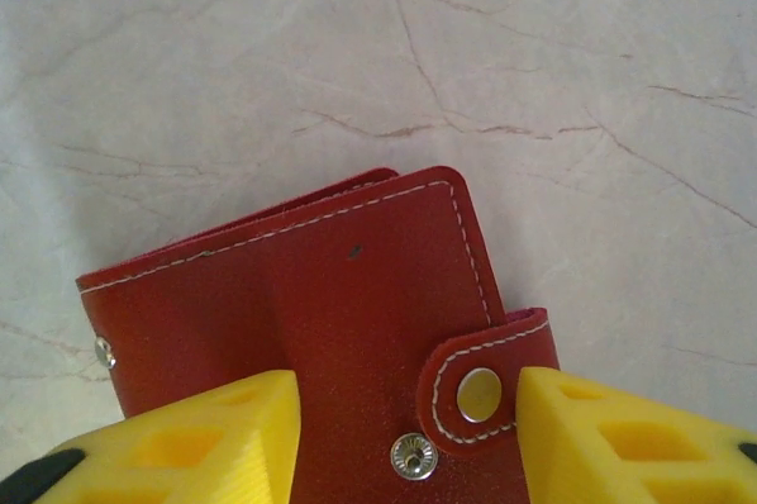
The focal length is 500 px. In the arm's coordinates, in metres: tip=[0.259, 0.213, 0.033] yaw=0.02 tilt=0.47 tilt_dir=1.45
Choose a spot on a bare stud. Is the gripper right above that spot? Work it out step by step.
Bare stud: pixel (414, 453)
Where the gripper would land: (406, 393)
Error right in the image ≈ 0.002 m
Error up in the image ≈ -0.013 m
Image right, in the arm's axes = (cos(yaw), sin(yaw)) = (cos(0.02), sin(0.02)) = (1.000, 0.020)
Image up, in the arm's axes = (-sin(yaw), cos(yaw)) = (-0.020, 1.000)
Move = error right × image right + error up × image up = 0.002 × (1.000, 0.020) + (-0.013) × (-0.020, 1.000) = (0.002, -0.013) m
Goal = tip + move = (0.259, 0.213) + (0.002, -0.013) = (0.261, 0.200) m
Length of the move = √(0.002² + (-0.013)²) = 0.013 m
Lined up (within 0.02 m)? 0.013 < 0.02, so yes
